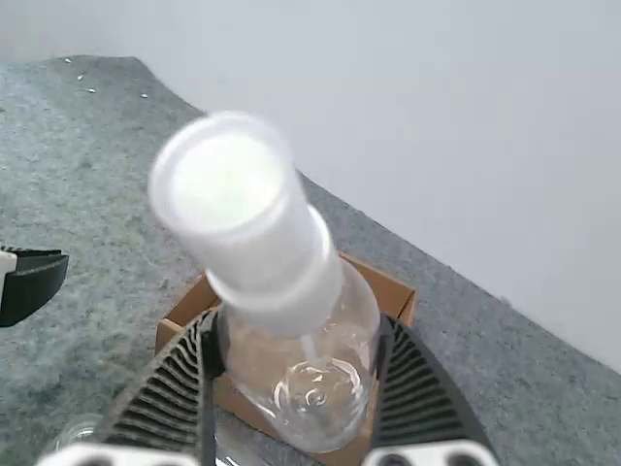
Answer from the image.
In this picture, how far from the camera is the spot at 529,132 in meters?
Roughly 0.423 metres from the viewpoint.
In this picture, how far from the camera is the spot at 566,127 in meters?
Roughly 0.409 metres from the viewpoint.
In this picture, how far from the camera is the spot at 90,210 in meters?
Roughly 0.408 metres from the viewpoint.
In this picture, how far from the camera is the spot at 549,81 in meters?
Roughly 0.403 metres from the viewpoint.
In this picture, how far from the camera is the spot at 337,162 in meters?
Roughly 0.529 metres from the viewpoint.
